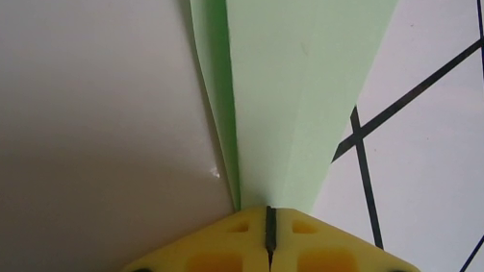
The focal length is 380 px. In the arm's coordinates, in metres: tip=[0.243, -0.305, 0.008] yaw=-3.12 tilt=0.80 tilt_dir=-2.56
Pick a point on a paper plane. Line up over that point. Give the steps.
Paper plane: pixel (310, 0)
Where the gripper would land: (261, 223)
Error right in the picture ≈ 0.011 m
Error up in the picture ≈ 0.056 m
Picture right, in the arm's axes = (cos(yaw), sin(yaw)) = (cos(-3.12), sin(-3.12)) = (-1.000, -0.022)
Picture up, in the arm's axes = (-sin(yaw), cos(yaw)) = (0.022, -1.000)
Move = error right · picture right + error up · picture up = 0.011 · (-1.000, -0.022) + 0.056 · (0.022, -1.000) = (-0.010, -0.056) m
New position = tip + move = (0.243, -0.305) + (-0.010, -0.056) = (0.233, -0.361) m
Distance to move = √((-0.010)² + (-0.056)²) = 0.057 m
Lined up before the move (within 0.02 m)? 0.057 ≥ 0.02, so no
